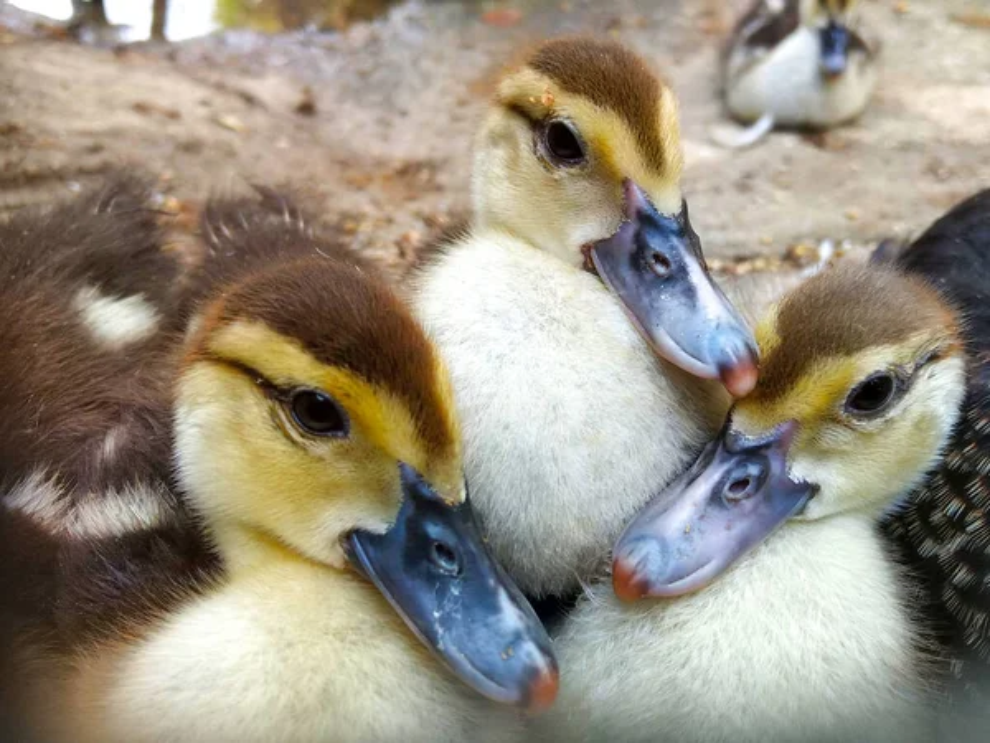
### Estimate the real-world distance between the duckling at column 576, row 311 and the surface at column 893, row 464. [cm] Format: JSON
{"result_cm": 5.3}

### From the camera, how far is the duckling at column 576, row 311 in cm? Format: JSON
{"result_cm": 26.4}

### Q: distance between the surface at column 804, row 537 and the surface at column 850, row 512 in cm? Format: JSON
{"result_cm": 1.1}

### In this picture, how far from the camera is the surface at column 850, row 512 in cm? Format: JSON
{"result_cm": 25.9}

